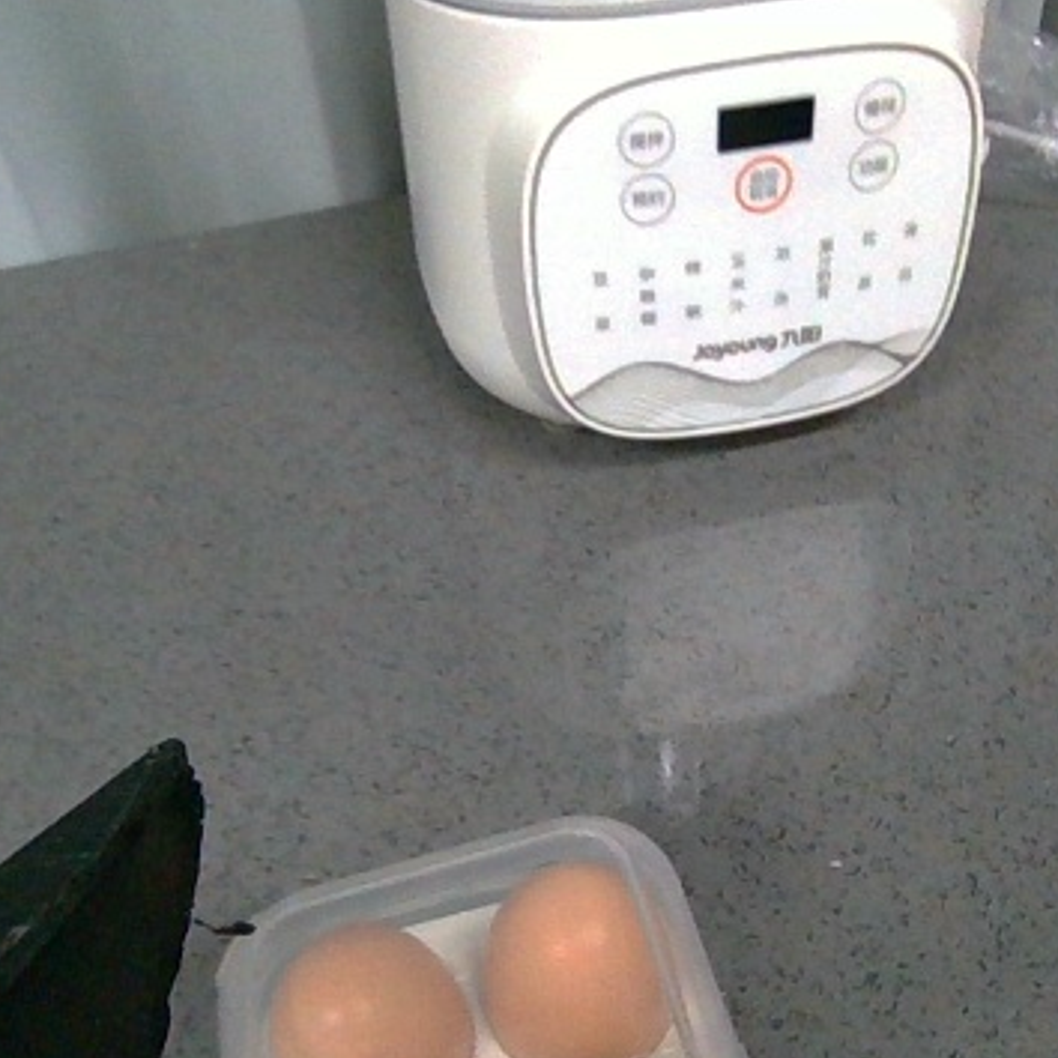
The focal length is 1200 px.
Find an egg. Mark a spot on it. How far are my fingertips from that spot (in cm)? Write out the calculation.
Where the fingertips would meet: pixel (677, 786), depth ≈ 10.2 cm
Egg: pixel (372, 1023), depth ≈ 23.1 cm
Ahead = object depth − fingertip depth = 23.1 − 10.2 = 12.9 cm
Right of the fingertips ≈ -4.8 cm
Down from the fingertips ≈ 7.4 cm
Total distance = √(ahead² + right² + down²) = √(12.9² + (-4.8)² + 7.4²) = 15.6 cm
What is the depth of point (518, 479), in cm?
45.3
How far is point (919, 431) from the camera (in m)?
0.462
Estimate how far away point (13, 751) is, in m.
0.368
